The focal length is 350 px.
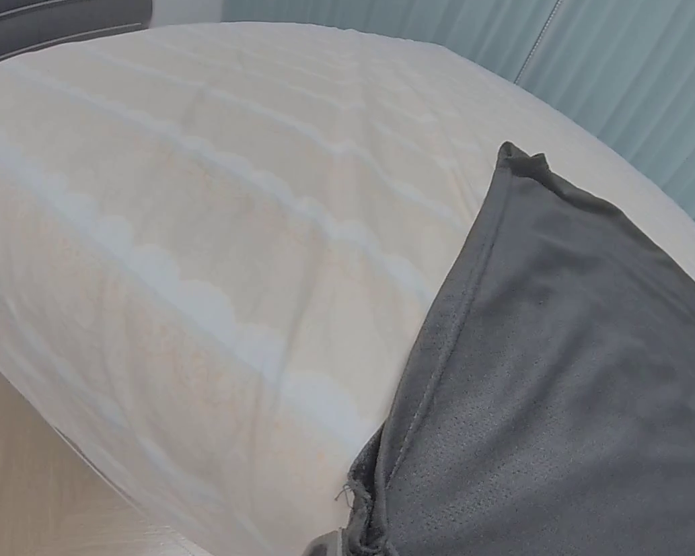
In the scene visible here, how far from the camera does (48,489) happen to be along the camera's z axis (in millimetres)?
338

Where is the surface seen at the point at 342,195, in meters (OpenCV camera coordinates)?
(-0.003, -0.045, 0.194)

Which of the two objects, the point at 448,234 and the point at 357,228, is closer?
the point at 357,228

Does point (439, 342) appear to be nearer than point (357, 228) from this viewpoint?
Yes

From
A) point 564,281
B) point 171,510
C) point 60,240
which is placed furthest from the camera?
point 564,281

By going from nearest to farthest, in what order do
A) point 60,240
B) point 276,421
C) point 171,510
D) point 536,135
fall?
1. point 276,421
2. point 60,240
3. point 171,510
4. point 536,135

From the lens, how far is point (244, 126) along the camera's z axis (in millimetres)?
226

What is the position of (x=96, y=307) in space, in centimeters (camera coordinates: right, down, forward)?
(-10.2, 0.7, 12.4)

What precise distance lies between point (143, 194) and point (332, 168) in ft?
0.352

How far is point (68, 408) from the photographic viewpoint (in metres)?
0.167

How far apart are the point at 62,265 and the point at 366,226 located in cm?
14.4

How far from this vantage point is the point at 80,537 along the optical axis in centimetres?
30.9

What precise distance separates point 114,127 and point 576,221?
348 mm

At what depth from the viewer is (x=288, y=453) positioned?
4.12 inches

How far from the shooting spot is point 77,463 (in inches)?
14.86

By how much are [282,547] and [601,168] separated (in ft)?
2.602

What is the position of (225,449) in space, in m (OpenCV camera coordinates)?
(-0.044, 0.059, 0.110)

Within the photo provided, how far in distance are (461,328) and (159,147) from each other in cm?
18.6

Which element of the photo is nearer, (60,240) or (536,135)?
(60,240)

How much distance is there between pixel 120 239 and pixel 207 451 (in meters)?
0.095

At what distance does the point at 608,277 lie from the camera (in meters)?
0.228

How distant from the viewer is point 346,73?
1.347 feet

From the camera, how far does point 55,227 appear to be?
13.5 cm
